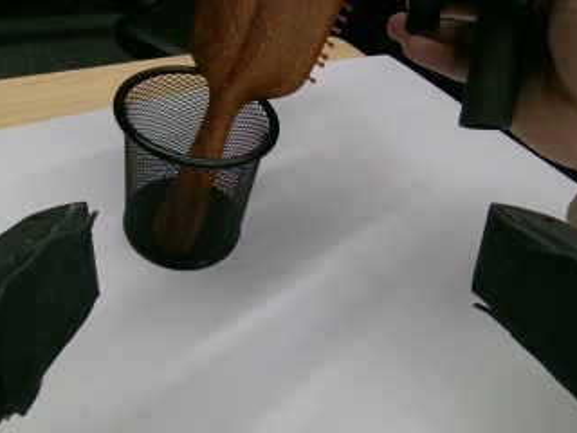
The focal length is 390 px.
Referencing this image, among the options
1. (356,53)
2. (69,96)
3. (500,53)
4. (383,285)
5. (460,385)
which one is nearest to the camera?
(500,53)

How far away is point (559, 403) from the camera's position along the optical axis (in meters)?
0.276

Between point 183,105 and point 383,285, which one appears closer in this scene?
point 183,105

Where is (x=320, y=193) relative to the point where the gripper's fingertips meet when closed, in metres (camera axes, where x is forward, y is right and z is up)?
(0.232, 0.025, 0.022)

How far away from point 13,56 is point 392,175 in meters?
1.555

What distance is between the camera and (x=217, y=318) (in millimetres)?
240

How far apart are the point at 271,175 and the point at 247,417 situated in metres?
0.196

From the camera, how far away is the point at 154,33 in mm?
885

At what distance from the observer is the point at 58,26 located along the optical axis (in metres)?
1.562

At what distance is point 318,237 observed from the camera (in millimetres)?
311

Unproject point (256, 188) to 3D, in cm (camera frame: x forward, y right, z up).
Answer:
(32.6, -2.7, 2.3)

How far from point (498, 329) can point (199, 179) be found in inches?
9.88

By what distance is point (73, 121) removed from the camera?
31.5 centimetres

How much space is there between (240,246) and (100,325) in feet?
0.351

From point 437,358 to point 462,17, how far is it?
0.216 m

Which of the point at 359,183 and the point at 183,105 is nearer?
the point at 183,105

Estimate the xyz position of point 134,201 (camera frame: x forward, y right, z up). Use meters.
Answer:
(0.226, -0.092, 0.009)

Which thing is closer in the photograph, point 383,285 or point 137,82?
point 137,82

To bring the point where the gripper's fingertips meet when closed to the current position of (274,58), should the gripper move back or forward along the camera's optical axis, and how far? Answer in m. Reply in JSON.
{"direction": "forward", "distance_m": 0.102}

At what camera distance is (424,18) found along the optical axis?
235 millimetres

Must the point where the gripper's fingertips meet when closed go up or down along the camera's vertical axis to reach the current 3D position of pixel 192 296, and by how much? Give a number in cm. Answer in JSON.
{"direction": "down", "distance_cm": 4.9}

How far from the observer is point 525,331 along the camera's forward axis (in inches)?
3.17

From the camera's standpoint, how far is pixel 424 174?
0.413 meters

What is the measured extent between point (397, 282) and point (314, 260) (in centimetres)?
6.7

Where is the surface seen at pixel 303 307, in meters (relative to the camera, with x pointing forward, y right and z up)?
(0.264, 0.010, -0.061)

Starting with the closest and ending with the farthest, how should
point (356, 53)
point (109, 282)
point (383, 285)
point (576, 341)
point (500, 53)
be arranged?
point (576, 341)
point (500, 53)
point (109, 282)
point (383, 285)
point (356, 53)

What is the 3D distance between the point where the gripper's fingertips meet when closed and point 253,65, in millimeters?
134
